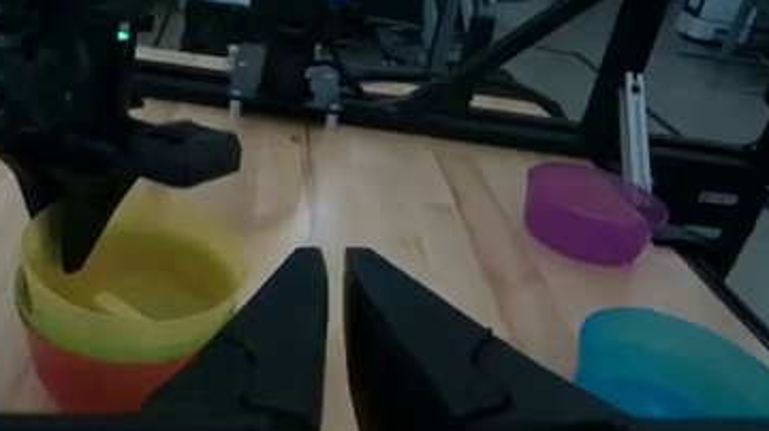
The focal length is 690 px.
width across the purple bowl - 4.1 in
